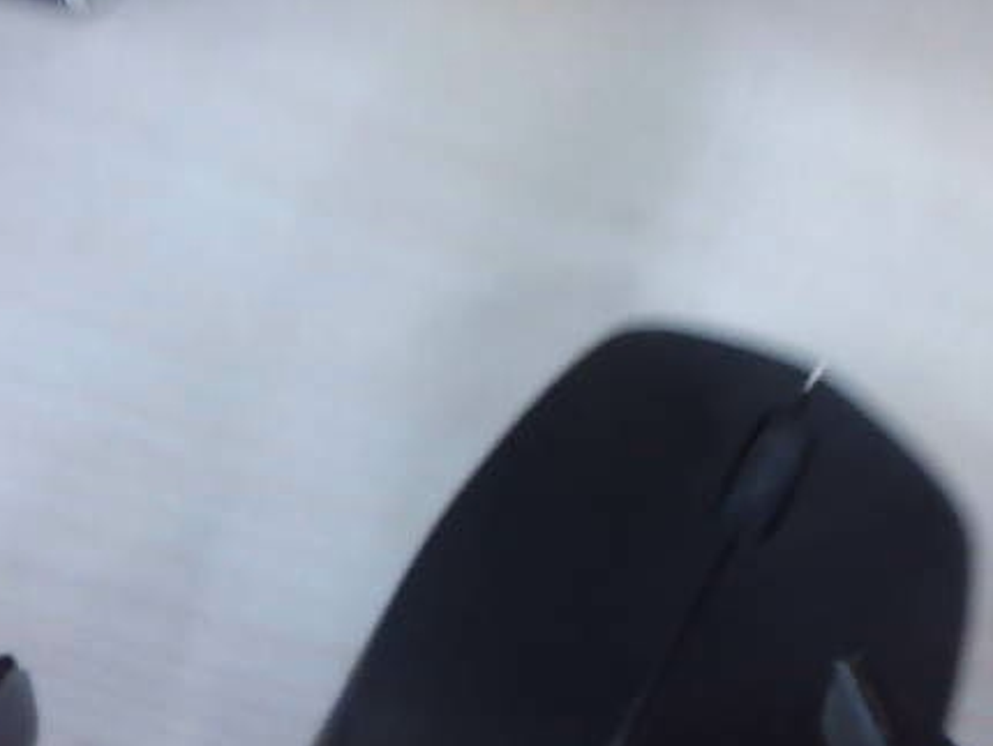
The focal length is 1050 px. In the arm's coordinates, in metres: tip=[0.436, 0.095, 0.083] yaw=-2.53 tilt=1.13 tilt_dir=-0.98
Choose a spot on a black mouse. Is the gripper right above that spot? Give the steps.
Black mouse: at (622, 622)
Spot straight below the gripper: (439, 699)
Gap right in the image ≈ 0.019 m
Gap up in the image ≈ 0.008 m
Image right, in the arm's axes = (cos(yaw), sin(yaw)) = (cos(-2.53), sin(-2.53)) = (-0.819, -0.574)
Image up, in the arm's axes = (-sin(yaw), cos(yaw)) = (0.574, -0.819)
Move = gap right × image right + gap up × image up = 0.019 × (-0.819, -0.574) + 0.008 × (0.574, -0.819) = (-0.011, -0.017) m
Goal = tip + move = (0.436, 0.095) + (-0.011, -0.017) = (0.425, 0.078) m
Distance to move = √((-0.011)² + (-0.017)²) = 0.02025 m
Lined up (within 0.02 m)? 0.02025 ≥ 0.02, so no
